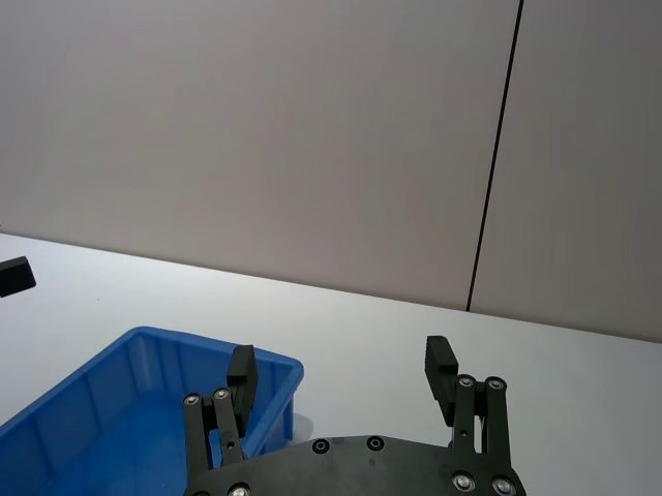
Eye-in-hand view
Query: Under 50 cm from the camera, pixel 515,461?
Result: Yep.
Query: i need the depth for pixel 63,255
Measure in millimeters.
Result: About 682 mm.
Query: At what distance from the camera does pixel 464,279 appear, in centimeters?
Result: About 54.8 cm.
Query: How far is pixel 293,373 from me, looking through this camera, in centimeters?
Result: About 33.9 cm.
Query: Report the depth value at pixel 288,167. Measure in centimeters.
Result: About 56.8 cm.
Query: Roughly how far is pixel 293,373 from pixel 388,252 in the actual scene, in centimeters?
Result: About 27.5 cm.
